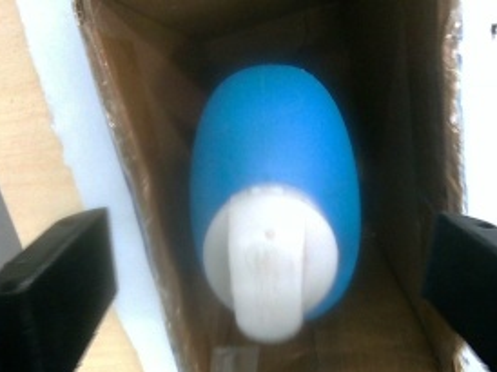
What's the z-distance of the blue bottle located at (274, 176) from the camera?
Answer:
10.3 centimeters.
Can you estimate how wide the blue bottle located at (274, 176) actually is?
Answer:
5.1 centimeters.
